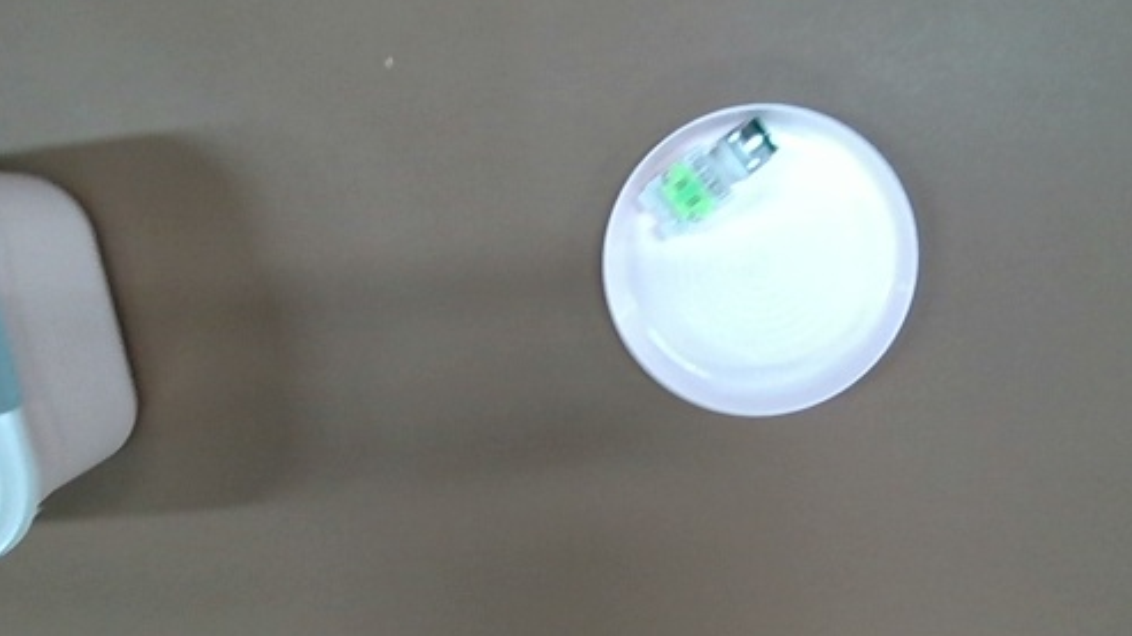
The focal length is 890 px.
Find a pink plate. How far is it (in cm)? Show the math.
Position in the image: (793, 315)
Endpoints: (602, 260), (917, 260)
Size in the image = 917 - 602 = 315 px
Physical size ~ 18.7 cm
Depth = focal length * physical size / size in the image = 890 * 18.7 / 315 = 52.8 cm
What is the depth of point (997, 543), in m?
0.571
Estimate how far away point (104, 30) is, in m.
0.558
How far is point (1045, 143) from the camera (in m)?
0.510
